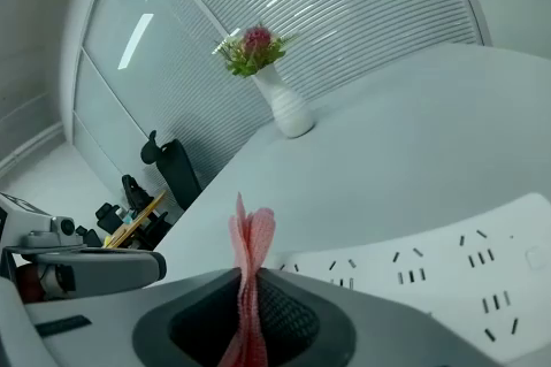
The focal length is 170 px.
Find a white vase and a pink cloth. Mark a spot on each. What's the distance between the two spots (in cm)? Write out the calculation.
White vase: at (292, 115), depth ≈ 42.4 cm
Pink cloth: at (251, 234), depth ≈ 11.1 cm
Gap in the image plane ≈ 23.7 cm
Depth gap = 42.4 - 11.1 = 31.3 cm
Straight-line distance = sqrt(gap in the image plane^2 + depth gap^2) = sqrt(23.7^2 + 31.3^2) = 39.3 cm
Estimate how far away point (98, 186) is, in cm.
269.0
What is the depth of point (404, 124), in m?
0.21
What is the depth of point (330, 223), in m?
0.18
